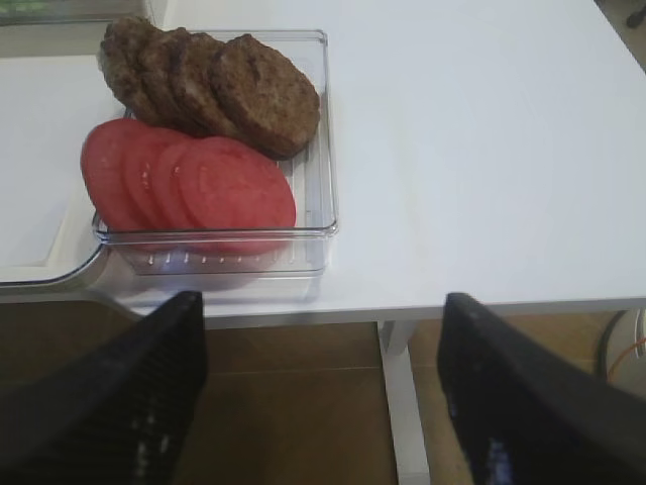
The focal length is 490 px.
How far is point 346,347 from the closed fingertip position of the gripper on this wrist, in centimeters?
100.3

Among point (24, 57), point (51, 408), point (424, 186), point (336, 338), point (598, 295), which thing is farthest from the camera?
point (336, 338)

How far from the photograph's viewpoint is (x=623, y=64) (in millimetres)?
459

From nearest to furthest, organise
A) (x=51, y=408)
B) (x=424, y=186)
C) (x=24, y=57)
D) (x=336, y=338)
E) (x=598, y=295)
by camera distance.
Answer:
(x=51, y=408) < (x=598, y=295) < (x=424, y=186) < (x=24, y=57) < (x=336, y=338)

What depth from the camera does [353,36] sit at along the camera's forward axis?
1.564 feet

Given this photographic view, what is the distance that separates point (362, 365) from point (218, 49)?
86.4 cm

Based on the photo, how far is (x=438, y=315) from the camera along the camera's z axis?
1.042 feet

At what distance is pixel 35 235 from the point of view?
1.076 feet

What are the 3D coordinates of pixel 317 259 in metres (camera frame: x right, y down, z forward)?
(-0.005, 0.020, 0.315)

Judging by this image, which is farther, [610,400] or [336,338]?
[336,338]

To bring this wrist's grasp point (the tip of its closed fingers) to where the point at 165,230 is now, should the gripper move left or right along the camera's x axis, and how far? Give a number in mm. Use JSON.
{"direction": "left", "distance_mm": 88}

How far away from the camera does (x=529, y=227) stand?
346mm

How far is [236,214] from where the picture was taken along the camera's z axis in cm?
29.3

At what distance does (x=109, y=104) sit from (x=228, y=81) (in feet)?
0.478

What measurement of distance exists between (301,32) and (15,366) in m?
1.027

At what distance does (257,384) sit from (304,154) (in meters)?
0.798

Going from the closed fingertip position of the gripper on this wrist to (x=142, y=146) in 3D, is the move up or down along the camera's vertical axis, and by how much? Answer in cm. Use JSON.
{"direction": "up", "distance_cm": 7.5}

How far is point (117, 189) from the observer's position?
0.926ft

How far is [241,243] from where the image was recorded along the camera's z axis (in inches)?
10.92

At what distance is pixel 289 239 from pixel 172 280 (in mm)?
80

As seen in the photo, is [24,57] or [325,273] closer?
[325,273]

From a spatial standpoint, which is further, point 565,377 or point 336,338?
point 336,338

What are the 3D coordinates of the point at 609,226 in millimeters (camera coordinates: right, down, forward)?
(199, 0, 348)

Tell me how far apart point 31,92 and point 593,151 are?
456 millimetres

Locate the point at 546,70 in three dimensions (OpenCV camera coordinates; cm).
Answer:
(20.1, -14.3, 45.2)

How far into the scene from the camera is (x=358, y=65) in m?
0.450

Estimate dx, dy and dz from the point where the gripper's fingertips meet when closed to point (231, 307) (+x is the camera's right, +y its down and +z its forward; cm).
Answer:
(-5.7, 2.4, 17.8)
